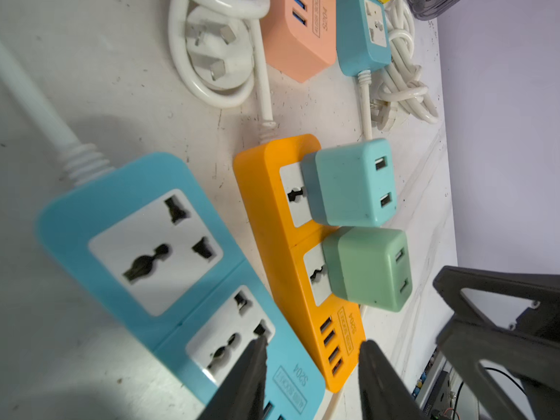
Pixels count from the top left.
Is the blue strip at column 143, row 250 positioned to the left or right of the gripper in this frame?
Left, judging by the image.
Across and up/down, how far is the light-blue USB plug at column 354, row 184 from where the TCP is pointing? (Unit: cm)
That's 1.9 centimetres to the right and 4.5 centimetres up.
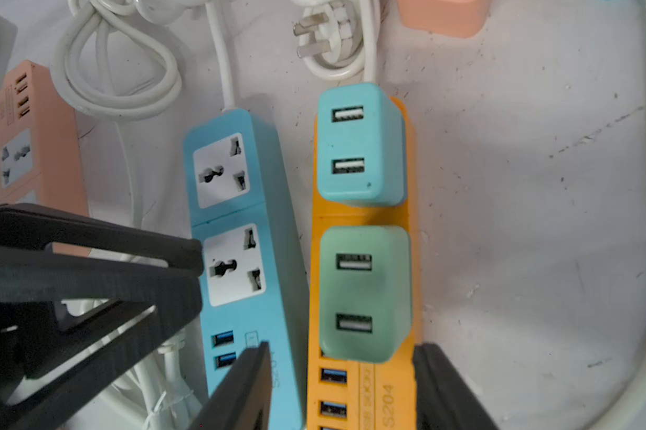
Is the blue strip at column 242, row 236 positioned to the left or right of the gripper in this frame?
Left, judging by the image.
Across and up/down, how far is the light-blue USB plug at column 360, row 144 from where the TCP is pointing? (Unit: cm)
That's 0.8 centimetres to the right and 3.5 centimetres up.
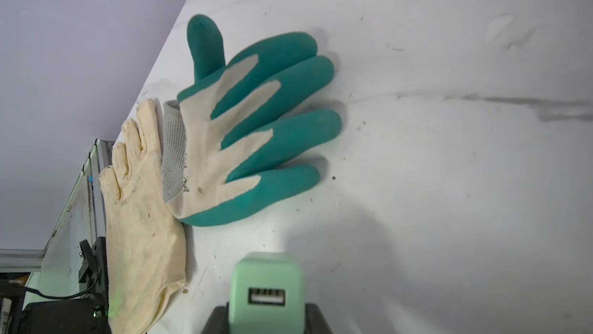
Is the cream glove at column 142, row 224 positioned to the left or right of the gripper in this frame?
Left, judging by the image.
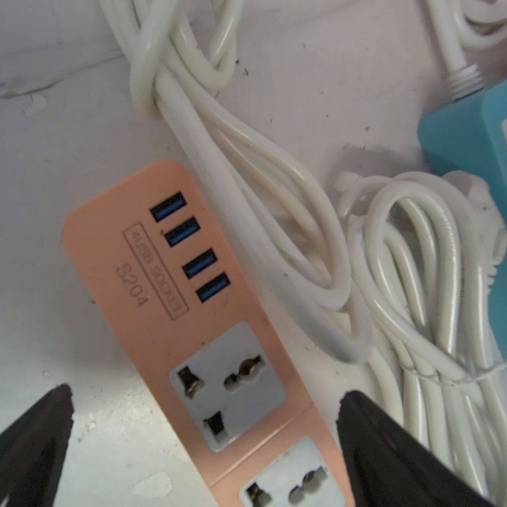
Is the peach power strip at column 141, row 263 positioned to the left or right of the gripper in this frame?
Left, judging by the image.
